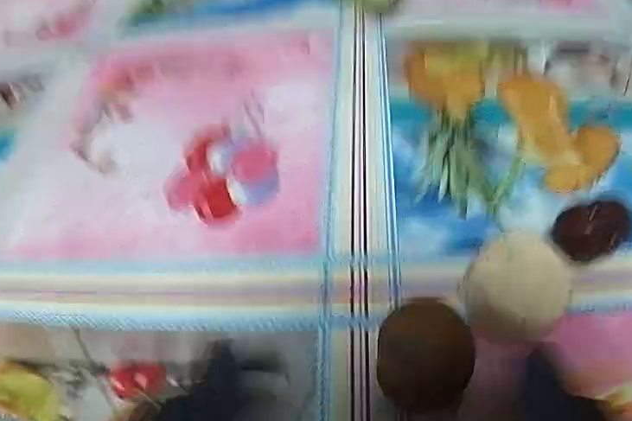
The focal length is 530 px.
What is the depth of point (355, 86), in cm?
20.6
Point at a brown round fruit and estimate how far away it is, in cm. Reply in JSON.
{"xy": [424, 354], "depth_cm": 11.1}
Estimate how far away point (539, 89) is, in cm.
20.6
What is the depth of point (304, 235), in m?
0.158
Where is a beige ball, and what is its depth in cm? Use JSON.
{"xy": [515, 285], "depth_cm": 12.7}
